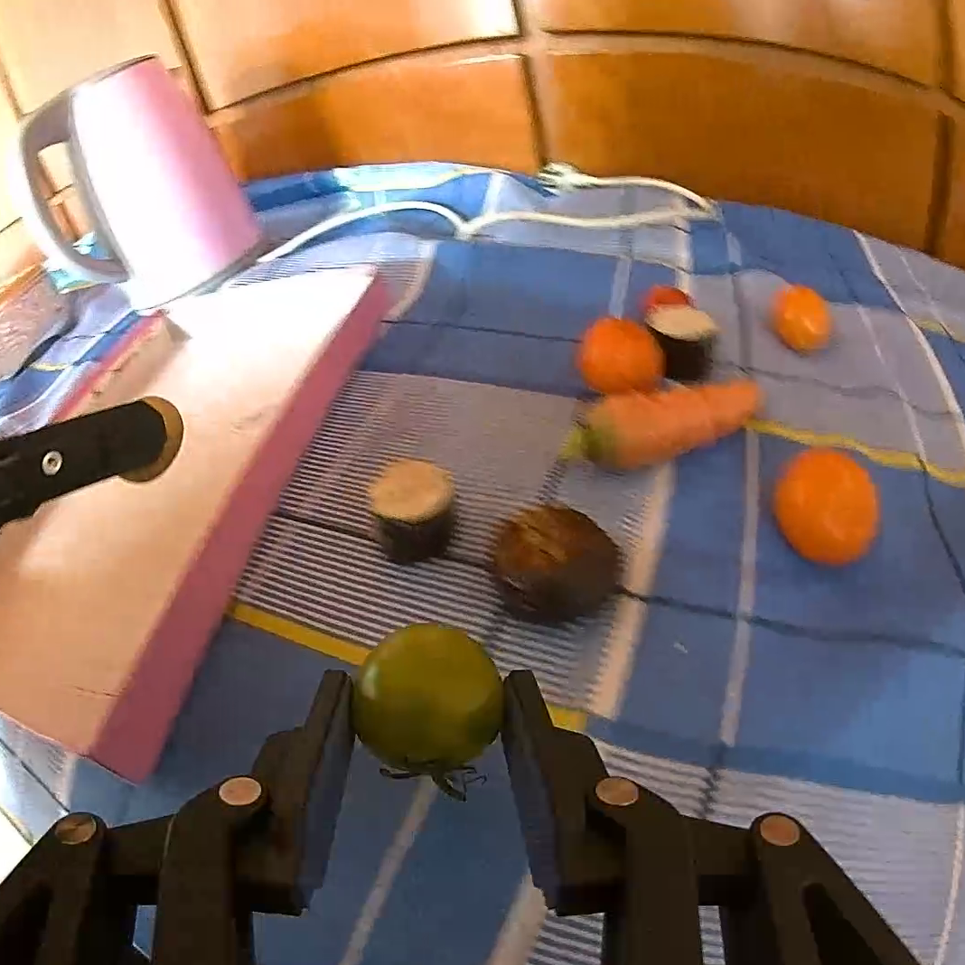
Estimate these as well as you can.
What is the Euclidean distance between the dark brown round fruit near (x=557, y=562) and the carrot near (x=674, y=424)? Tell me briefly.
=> Close to 8.2 cm.
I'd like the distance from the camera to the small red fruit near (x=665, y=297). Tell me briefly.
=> 25.1 cm.
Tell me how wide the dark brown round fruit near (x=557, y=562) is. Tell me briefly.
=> About 4.1 cm, judging by the image.
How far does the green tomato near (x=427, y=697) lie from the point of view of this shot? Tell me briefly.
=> 10.3 cm or so.
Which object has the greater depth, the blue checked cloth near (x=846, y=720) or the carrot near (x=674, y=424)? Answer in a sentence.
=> That's the carrot.
